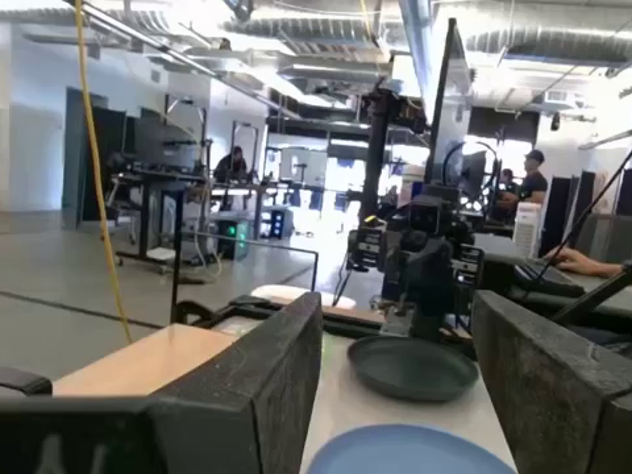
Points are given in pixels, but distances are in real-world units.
Straight-line distance, the point at (269, 307) to the point at (16, 242): 478.0 cm.
The actual distance between the point at (360, 448) and the point at (354, 339) is close to 35.3 cm.
The distance between the lens and the point at (269, 307) is 85.1 cm.
Measured from the camera, the farther of the point at (585, 412) and the point at (16, 242) is the point at (16, 242).
